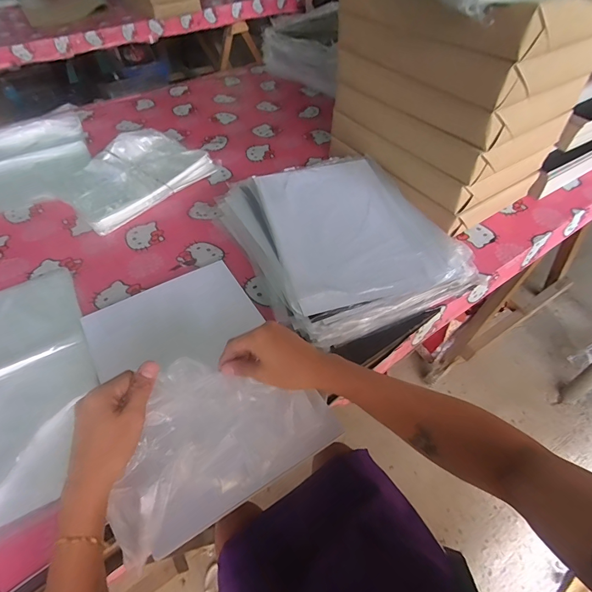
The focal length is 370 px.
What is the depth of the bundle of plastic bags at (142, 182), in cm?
84.9
